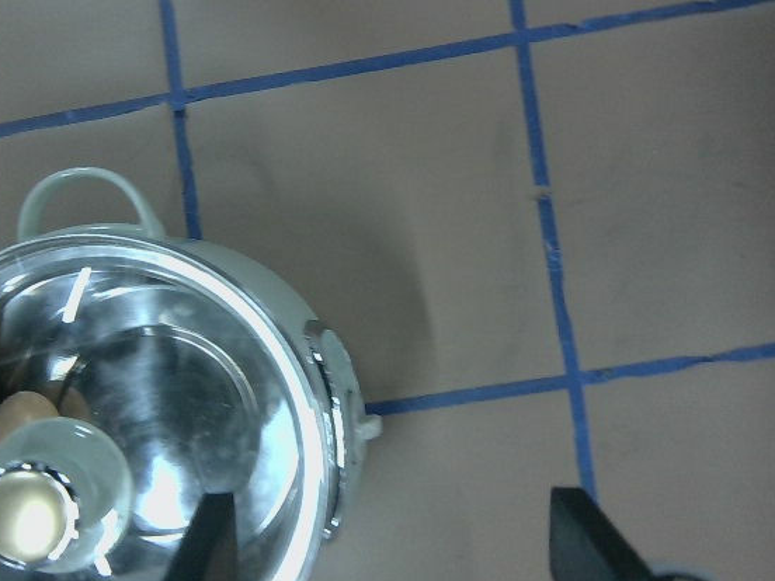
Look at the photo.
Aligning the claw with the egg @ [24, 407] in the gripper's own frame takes 204 millimeters left and 40 millimeters down.
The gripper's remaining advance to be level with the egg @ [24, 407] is 230 millimeters.
